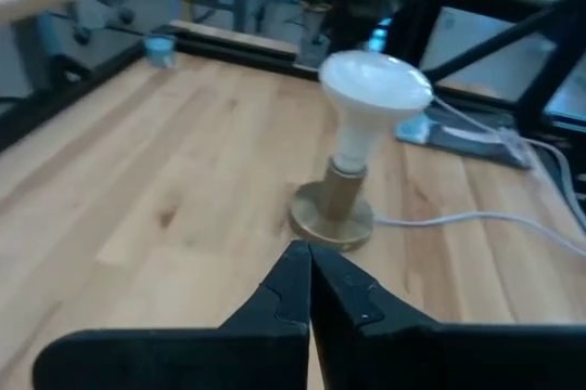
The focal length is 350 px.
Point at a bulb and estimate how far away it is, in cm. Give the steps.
Position in the image: (378, 90)
Edges: (323, 64), (388, 129)
Size in pixels = √((388 - 323)² + (129 - 64)²) = 92 px
True size ≈ 7.6 cm
Distance from the camera = focal length × true size / size in pixels = 350 × 7.6 / 92 = 28.9 cm
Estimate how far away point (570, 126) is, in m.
0.636
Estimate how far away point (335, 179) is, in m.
0.348
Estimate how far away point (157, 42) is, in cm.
62.1
